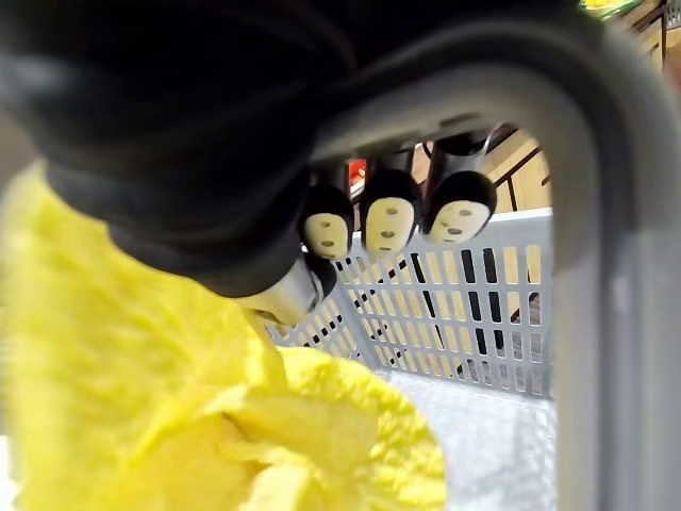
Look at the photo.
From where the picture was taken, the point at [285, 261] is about 0.084 m away.
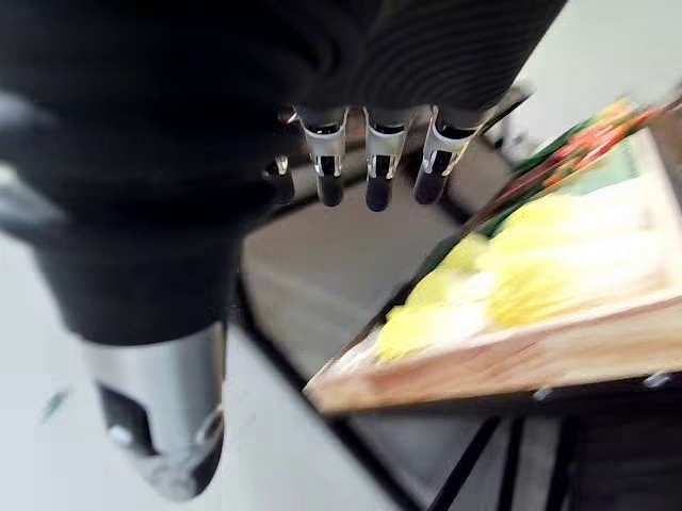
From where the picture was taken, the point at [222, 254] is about 0.065 m away.
